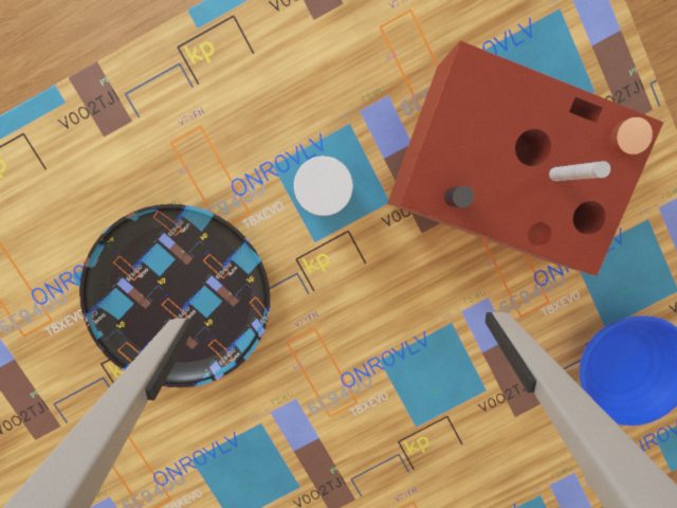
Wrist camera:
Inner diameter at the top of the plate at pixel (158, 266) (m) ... 0.158 m
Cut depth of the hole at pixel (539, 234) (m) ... 0.004 m
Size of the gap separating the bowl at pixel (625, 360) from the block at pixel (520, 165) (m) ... 0.065 m
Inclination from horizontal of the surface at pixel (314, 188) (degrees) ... 0°
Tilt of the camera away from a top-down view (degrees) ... 8°
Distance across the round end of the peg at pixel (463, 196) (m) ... 0.015 m
